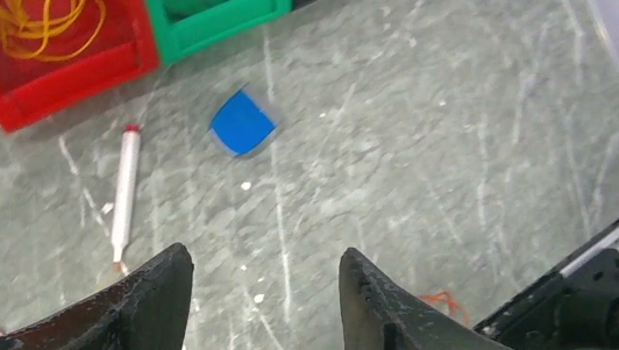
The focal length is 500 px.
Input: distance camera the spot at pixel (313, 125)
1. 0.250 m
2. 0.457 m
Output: 2. 0.457 m
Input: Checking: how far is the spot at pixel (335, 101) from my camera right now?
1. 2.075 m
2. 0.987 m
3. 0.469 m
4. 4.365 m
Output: 3. 0.469 m
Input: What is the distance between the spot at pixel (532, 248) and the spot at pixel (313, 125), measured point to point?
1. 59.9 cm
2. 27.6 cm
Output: 2. 27.6 cm
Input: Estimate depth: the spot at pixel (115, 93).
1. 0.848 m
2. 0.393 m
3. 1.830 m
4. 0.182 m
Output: 2. 0.393 m
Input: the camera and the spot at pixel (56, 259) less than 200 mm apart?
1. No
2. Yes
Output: 1. No
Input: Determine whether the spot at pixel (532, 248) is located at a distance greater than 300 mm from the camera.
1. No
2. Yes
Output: 2. Yes
